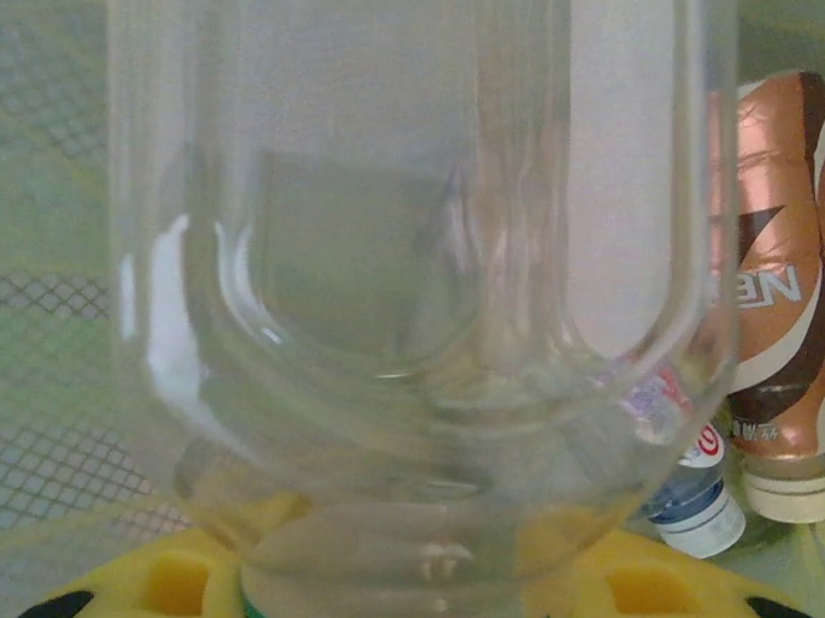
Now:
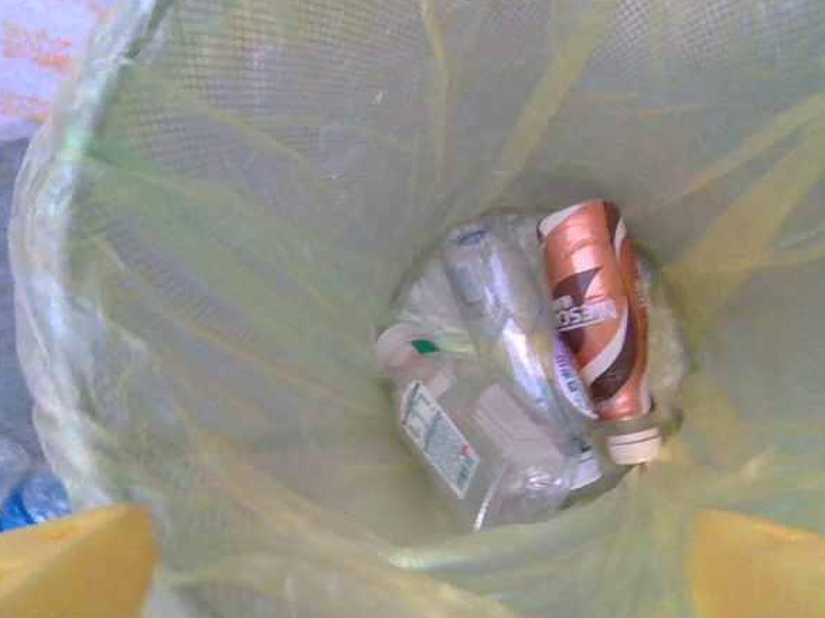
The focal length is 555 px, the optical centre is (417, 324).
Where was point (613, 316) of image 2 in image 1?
[791, 296]
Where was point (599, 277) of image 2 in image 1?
[775, 227]
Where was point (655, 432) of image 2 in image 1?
out of view
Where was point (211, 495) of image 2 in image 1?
out of view
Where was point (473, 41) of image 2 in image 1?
out of view
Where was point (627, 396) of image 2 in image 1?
[795, 426]
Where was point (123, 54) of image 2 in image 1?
out of view
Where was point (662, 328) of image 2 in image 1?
out of view
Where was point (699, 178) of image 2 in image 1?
out of view
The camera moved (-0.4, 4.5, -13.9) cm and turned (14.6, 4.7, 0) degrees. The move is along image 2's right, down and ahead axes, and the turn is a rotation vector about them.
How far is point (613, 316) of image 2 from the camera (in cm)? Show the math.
Match in image 1: (791, 296)
Lens distortion: small
With the camera's turn undone = (791, 296) rotated by (-14.6, -4.7, 0) degrees = (734, 437)
Parallax in x = 734 - 613 = 121 px
Pixels from centre = 734 - 417 = 317 px
Depth = (focal length · move right - pixels from centre · move ahead) / parallax = (555 · (-0.4) - 317 · (-13.9)) / 121 = (-222 - (-4406.3)) / 121 = 4184.3 / 121 = 34.6 cm
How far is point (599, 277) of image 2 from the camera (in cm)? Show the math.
Match in image 1: (775, 227)
Lens distortion: small
With the camera's turn undone = (775, 227) rotated by (-14.6, -4.7, 0) degrees = (710, 371)
Parallax in x = 710 - 599 = 111 px
Pixels from centre = 710 - 417 = 293 px
Depth = (focal length · move right - pixels from centre · move ahead) / parallax = (555 · (-0.4) - 293 · (-13.9)) / 111 = (-222 - (-4072.7)) / 111 = 3850.7 / 111 = 34.7 cm
